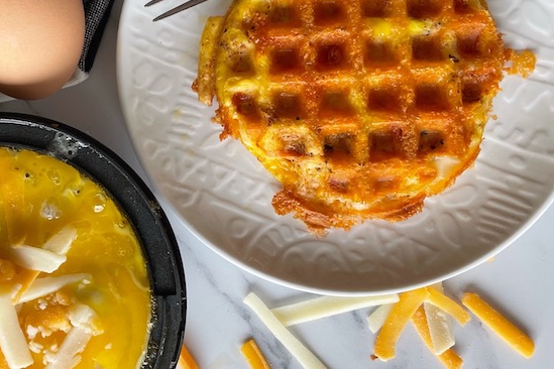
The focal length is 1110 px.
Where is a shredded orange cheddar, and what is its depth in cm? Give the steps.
Location: (500, 325)
Edge pixels: (464, 294), (533, 352)
Size in pixels = √((533 - 464)² + (352 - 294)²) = 90 px
True size ≈ 3.4 cm
Distance = focal length · true size / size in pixels = 1110 · 3.4 / 90 = 41.9 cm
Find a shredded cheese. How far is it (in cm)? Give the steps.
Location: (327, 308)
Edge pixels: (274, 315), (397, 296)
Size in pixels = √((397 - 274)² + (315 - 296)²) = 124 px
True size ≈ 4.8 cm
Distance = focal length · true size / size in pixels = 1110 · 4.8 / 124 = 43.0 cm
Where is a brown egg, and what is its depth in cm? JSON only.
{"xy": [17, 15], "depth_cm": 37.0}
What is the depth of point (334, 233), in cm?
40.9
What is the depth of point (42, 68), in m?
0.379
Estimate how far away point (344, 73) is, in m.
0.378
